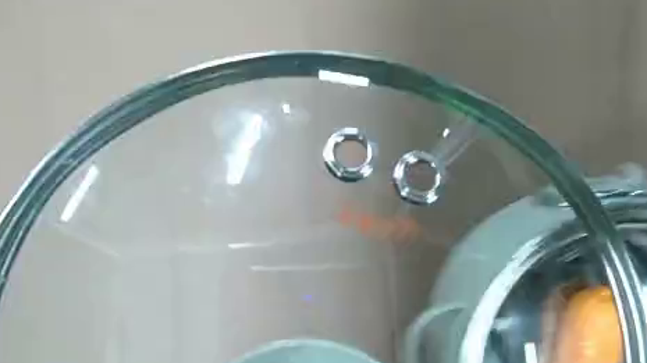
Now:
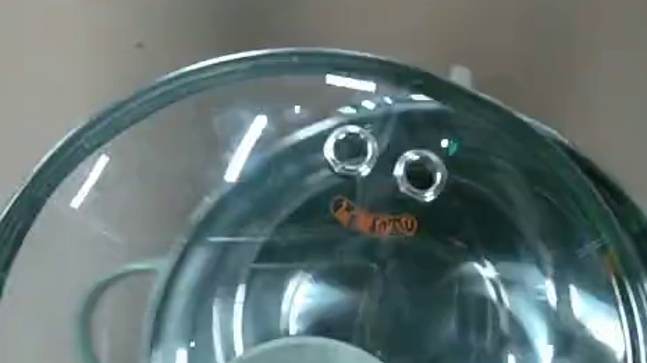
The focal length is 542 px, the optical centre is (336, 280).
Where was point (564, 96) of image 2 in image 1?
out of view
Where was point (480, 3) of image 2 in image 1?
[615, 98]
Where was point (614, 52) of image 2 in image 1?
out of view
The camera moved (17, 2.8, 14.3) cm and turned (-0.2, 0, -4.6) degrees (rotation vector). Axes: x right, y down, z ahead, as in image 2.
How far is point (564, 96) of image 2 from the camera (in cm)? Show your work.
Match in image 1: out of view, so can't triangulate
Depth by eye ~ 33.8 cm
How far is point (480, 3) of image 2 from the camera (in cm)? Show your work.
Match in image 1: (615, 98)
Lens distortion: small
Corrected for the turn = (615, 98) rotated by (0.2, 0, 4.6) degrees = (629, 119)
Disparity in x = 629 - 480 = 149 px
Pixels from centre = 629 - 336 = 293 px
Depth = (focal length * move right - pixels from centre * move ahead) / disparity = (542 * 17 - 293 * 14.3) / 149 = (9214 - 4189.9) / 149 = 5024.1 / 149 = 33.7 cm
